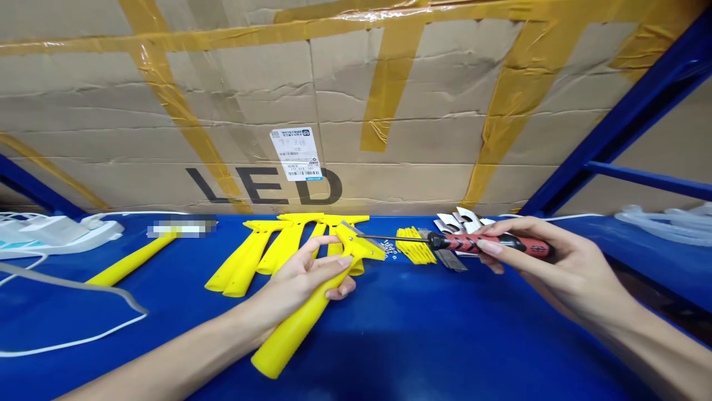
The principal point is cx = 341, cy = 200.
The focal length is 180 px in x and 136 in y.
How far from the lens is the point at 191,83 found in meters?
0.255

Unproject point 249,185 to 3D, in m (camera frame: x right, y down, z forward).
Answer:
(-0.207, -0.046, 0.396)

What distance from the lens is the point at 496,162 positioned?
1.068 ft

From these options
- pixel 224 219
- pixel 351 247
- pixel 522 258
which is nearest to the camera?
pixel 522 258

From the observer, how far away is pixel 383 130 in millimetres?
285

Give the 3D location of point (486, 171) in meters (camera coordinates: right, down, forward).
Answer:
(0.280, -0.075, 0.340)

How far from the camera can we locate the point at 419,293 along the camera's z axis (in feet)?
0.839

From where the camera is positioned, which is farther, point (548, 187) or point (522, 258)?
point (548, 187)

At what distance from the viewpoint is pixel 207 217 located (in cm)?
46.2

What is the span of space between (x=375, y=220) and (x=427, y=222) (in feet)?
0.379

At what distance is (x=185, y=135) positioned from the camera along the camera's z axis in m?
0.316

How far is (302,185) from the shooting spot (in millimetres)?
383

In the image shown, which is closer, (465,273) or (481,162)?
(465,273)

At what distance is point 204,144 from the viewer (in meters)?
0.330

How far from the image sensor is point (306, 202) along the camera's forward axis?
412mm

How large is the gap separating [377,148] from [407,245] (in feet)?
0.769

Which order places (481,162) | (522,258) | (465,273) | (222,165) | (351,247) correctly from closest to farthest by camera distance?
(522,258) → (351,247) → (465,273) → (481,162) → (222,165)

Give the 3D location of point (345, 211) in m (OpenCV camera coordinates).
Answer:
(0.010, 0.034, 0.427)

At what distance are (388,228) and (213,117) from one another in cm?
42.9

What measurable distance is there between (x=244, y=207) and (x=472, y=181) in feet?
1.724

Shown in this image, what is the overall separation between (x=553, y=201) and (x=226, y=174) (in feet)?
2.256

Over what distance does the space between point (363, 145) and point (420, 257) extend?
27.2 centimetres
